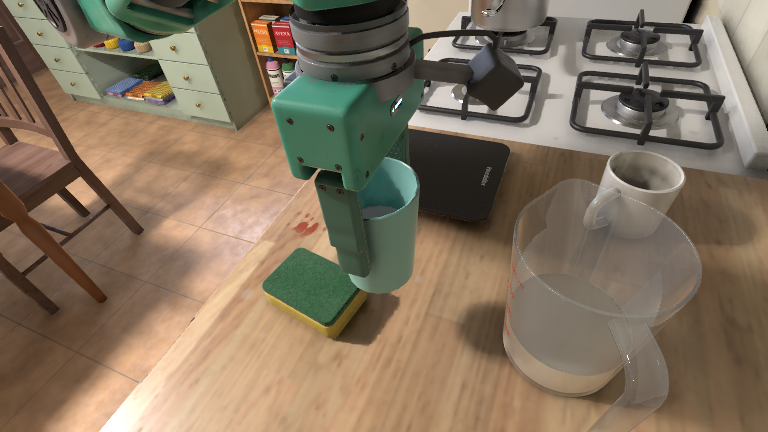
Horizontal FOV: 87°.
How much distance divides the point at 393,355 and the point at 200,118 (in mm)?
2563

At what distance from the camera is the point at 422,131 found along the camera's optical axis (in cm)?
63.3

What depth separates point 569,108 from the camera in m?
0.720

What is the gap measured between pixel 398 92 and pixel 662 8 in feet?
4.163

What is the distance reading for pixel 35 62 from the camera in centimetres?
337.7

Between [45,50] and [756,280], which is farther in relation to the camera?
[45,50]

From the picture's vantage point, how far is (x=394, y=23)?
199 mm

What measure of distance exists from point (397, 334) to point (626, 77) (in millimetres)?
681

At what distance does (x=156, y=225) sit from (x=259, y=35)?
119.2 cm

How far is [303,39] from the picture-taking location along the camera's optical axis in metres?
0.203

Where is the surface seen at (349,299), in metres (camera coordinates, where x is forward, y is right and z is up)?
(0.404, -0.035, -0.084)

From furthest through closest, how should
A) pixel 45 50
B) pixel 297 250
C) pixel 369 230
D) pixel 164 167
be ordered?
1. pixel 45 50
2. pixel 164 167
3. pixel 297 250
4. pixel 369 230

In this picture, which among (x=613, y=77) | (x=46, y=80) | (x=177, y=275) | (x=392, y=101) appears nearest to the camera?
(x=392, y=101)

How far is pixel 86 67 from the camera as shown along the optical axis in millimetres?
2629

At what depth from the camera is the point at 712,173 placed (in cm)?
53.8

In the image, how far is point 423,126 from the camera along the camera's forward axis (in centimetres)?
71.6

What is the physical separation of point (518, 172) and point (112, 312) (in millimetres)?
1659

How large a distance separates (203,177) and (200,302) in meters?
0.835

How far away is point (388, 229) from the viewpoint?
28.4 centimetres

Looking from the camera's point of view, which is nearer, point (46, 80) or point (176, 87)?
point (176, 87)

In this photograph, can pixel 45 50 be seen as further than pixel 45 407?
Yes

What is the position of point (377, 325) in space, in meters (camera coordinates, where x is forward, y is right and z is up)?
(0.416, -0.007, -0.113)

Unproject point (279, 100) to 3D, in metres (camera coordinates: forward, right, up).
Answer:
(0.204, -0.053, 0.058)
